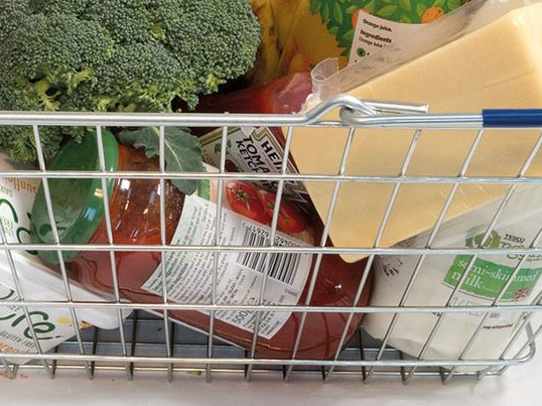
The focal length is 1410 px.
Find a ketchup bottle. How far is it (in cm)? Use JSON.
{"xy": [199, 267], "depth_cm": 60.2}
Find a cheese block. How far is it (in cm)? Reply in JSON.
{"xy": [449, 89], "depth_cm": 54.5}
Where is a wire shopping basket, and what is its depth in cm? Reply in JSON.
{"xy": [79, 280], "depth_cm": 61.9}
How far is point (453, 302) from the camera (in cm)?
61.3
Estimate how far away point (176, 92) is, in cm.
60.6
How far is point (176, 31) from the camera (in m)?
0.61
